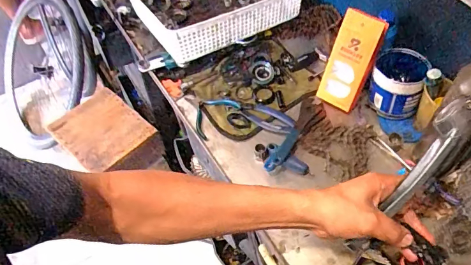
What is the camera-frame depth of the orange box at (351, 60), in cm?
70.3
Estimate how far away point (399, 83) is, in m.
0.67
